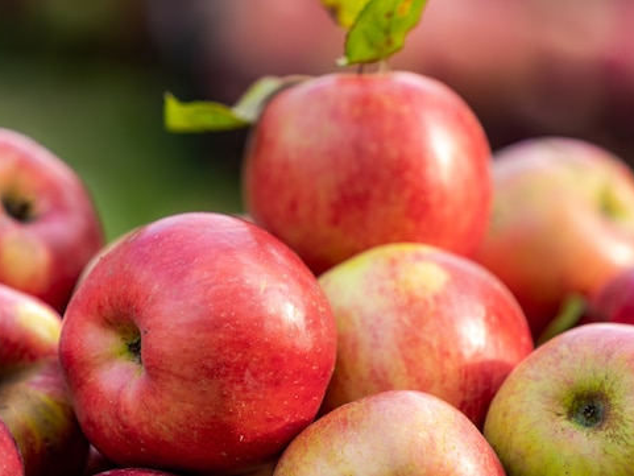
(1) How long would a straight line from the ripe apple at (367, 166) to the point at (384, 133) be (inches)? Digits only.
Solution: 0.5
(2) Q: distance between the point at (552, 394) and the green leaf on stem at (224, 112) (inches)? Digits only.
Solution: 6.1
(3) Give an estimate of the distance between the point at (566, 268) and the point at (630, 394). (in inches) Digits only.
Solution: 6.6
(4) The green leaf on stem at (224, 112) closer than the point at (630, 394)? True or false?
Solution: False.
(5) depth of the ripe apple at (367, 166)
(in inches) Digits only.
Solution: 20.9
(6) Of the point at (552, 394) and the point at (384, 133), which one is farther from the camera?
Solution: point at (384, 133)
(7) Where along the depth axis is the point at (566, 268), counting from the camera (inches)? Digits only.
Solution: 23.9
